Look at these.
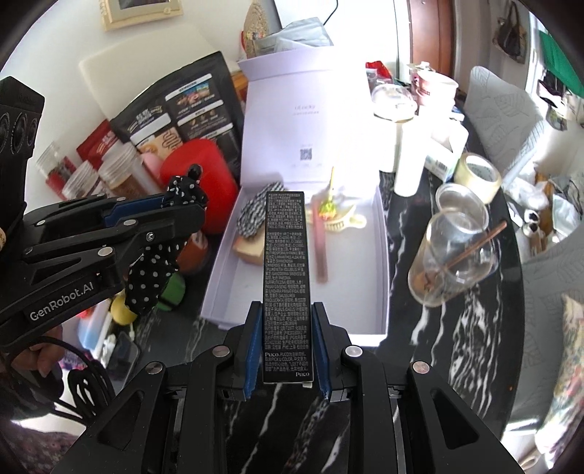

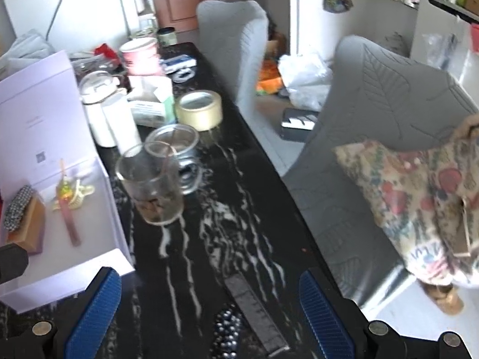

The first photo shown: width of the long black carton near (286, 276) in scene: 2.5 cm
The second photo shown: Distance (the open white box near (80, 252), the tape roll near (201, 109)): 36.3 cm
